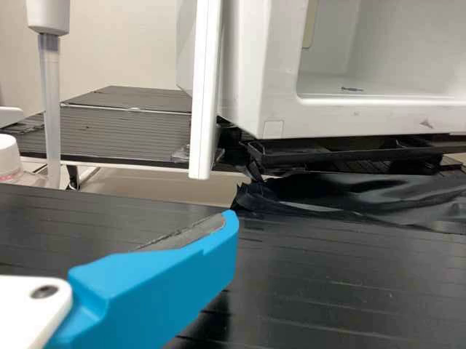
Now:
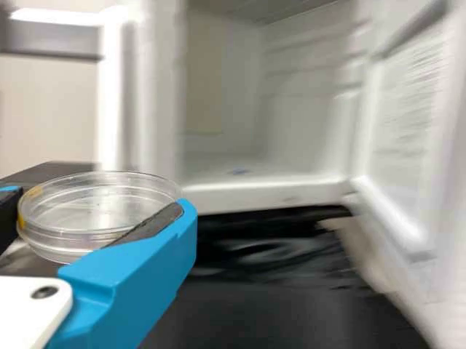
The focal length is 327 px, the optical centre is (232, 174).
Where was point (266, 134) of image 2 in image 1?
[369, 50]
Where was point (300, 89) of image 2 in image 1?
out of view
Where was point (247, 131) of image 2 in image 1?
[343, 48]
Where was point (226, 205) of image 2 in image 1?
[347, 128]
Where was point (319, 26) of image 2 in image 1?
out of view
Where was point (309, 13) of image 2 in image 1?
out of view
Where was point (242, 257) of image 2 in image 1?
[359, 193]
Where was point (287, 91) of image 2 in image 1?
out of view
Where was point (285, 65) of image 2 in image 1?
out of view
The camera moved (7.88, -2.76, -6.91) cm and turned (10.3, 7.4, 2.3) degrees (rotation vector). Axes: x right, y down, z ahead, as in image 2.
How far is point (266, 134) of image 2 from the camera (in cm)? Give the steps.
Same point in image 1: (369, 50)
Lens distortion: small
Without the rotation = (369, 50) rotated by (-10.3, -7.4, -2.3) degrees = (313, 113)
Disparity in x = 313 - 266 = 47 px
Pixels from centre = 313 - 232 = 81 px
Depth = (focal length × move right - pixels from centre × move ahead) / disparity = (327 × 7.88 - 81 × (-6.91)) / 47 = (2576.76 - (-559.71)) / 47 = 3136.47 / 47 = 66.7 cm
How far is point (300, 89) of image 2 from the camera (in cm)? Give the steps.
Same point in image 1: out of view, so can't triangulate
Depth ≈ 59.4 cm
